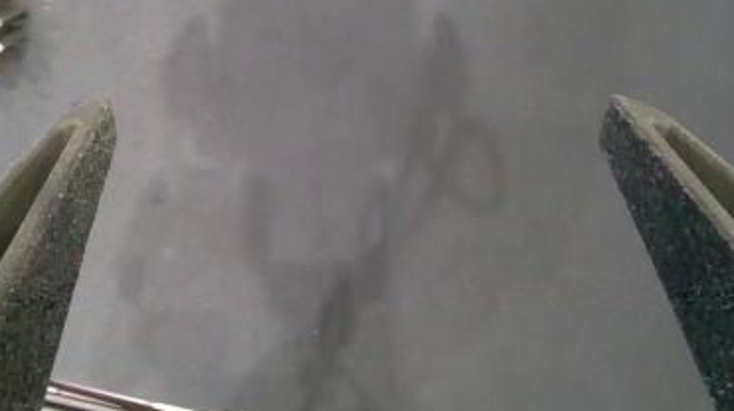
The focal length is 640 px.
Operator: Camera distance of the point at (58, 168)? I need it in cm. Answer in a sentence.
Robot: From where the picture was taken, the point at (58, 168) is about 9.7 centimeters away.
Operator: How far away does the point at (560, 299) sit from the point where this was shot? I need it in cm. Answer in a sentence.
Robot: The camera is separated from the point at (560, 299) by 34.7 centimeters.
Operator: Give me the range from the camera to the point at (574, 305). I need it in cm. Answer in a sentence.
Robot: The estimated depth of the point at (574, 305) from the camera is 35.0 centimeters.
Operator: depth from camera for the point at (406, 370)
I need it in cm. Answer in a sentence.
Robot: Relative to the camera, the point at (406, 370) sits at a depth of 35.8 centimeters.
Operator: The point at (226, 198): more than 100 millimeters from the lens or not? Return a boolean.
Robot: True
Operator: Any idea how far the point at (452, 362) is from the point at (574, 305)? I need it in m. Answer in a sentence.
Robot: The estimated distance from the point at (574, 305) to the point at (452, 362) is 0.070 meters.
